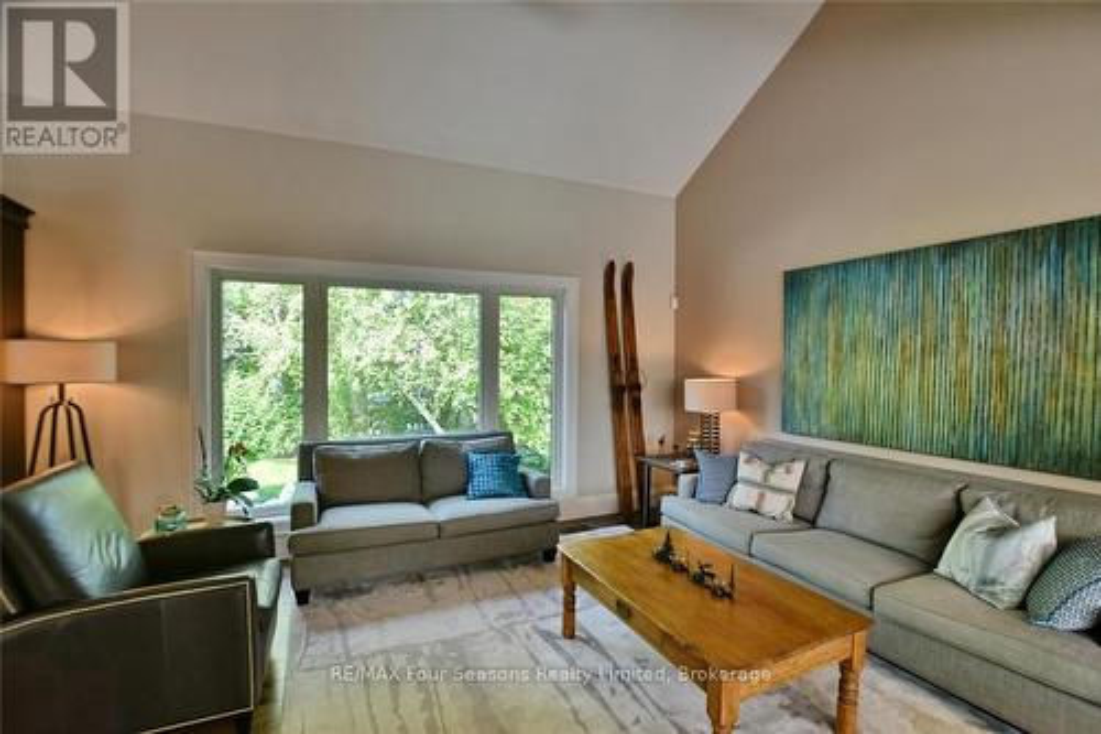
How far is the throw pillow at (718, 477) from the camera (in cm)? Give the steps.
Endpoints: (716, 453), (716, 504)
Physical size ~ 36.2 cm
Size in pixels = 504 - 453 = 51 px
Focal length ~ 530 px
Distance = focal length * physical size / size in pixels = 530 * 36.2 / 51 = 376.2 cm
